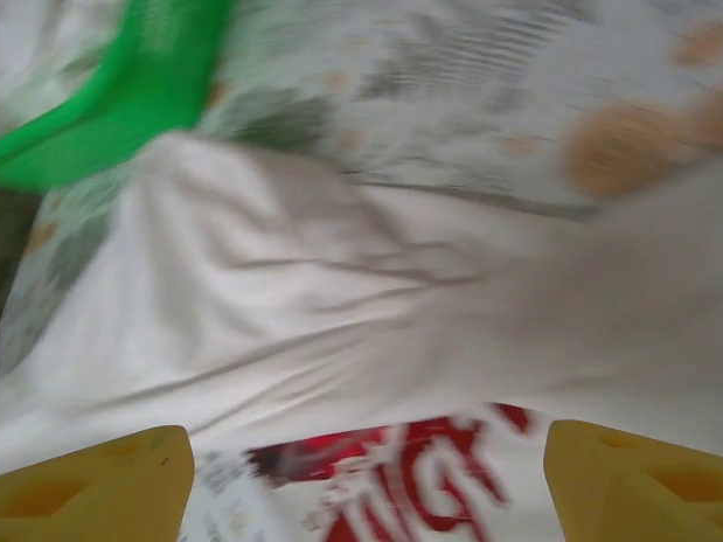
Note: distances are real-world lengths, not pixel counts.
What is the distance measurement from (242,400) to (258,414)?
11mm

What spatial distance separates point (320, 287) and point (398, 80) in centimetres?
14.7

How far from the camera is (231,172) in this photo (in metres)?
0.232

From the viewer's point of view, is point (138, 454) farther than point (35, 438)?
No

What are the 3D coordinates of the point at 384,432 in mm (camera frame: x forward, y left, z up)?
(214, -11, -76)

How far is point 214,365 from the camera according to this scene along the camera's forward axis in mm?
228

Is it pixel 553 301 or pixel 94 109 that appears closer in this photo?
pixel 553 301

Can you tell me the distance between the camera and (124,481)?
0.228ft

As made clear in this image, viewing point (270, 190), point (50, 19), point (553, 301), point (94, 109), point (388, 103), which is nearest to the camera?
point (553, 301)

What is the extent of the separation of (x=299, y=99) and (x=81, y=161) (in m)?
0.265

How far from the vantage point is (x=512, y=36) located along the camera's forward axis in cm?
24.5

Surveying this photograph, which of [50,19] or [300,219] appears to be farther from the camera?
[50,19]

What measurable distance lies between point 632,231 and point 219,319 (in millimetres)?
192

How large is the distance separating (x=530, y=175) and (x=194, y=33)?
12.68 inches

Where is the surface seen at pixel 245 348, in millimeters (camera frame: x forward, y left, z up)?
(227, 58, -39)

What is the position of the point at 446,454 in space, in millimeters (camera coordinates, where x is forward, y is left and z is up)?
(196, -37, -79)

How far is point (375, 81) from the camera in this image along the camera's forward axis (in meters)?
0.294

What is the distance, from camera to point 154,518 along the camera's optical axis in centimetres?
7.9

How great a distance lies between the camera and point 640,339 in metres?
0.169

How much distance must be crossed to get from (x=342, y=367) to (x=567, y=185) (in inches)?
5.25

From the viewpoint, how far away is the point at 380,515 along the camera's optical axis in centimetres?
20.4

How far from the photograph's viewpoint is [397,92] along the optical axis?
280 millimetres

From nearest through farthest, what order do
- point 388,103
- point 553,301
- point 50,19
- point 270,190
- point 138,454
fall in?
point 138,454 → point 553,301 → point 270,190 → point 388,103 → point 50,19
